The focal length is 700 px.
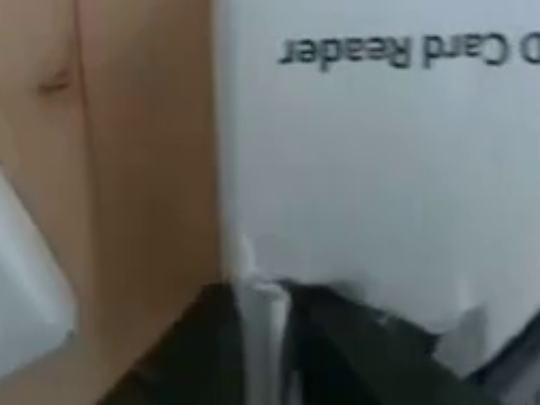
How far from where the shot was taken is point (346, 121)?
9.3 centimetres

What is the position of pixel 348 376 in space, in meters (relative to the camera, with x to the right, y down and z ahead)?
(0.008, 0.019, 0.078)

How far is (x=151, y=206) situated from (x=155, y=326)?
0.056 ft

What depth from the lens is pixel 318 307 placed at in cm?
9.5

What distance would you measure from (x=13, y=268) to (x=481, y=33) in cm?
6.8

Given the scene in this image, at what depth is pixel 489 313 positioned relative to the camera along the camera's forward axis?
98mm

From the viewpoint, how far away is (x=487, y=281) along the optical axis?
0.320ft

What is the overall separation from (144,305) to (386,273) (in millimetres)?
33

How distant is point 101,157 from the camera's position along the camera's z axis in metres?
0.09

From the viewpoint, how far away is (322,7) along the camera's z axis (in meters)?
0.09

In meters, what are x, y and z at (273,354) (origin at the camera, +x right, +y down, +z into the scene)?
(0.000, 0.021, 0.095)

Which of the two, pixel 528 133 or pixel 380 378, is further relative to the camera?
pixel 528 133

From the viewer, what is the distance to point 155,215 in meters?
0.10

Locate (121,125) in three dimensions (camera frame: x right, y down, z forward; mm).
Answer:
(-20, -10, 91)

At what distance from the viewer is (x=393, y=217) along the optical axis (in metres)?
0.10

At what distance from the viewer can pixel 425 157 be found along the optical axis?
9.5 centimetres

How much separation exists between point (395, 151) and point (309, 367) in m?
0.03

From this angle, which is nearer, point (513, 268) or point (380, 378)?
point (380, 378)
